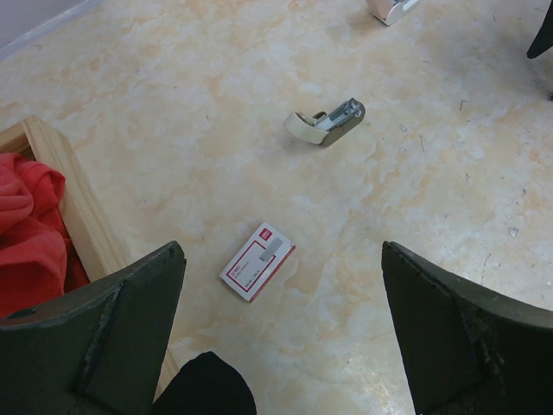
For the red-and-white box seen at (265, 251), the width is 4.0 centimetres.
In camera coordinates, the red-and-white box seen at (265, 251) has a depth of 31.9 centimetres.
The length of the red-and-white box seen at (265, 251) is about 6.7 centimetres.
